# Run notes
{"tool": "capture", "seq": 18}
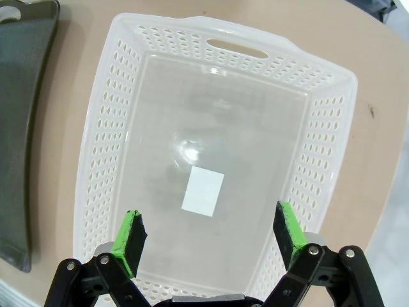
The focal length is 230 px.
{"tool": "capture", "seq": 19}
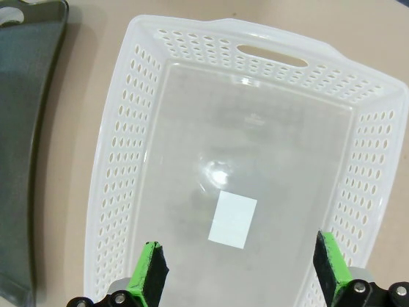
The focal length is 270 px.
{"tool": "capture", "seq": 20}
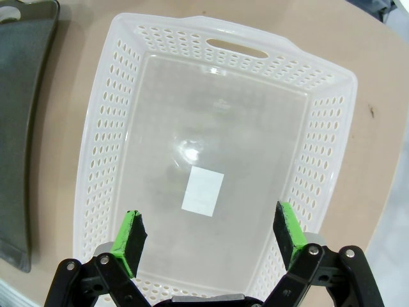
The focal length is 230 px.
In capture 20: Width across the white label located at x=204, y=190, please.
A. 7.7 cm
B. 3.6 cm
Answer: B. 3.6 cm
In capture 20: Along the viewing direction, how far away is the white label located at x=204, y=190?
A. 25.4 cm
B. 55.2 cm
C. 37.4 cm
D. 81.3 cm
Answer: A. 25.4 cm
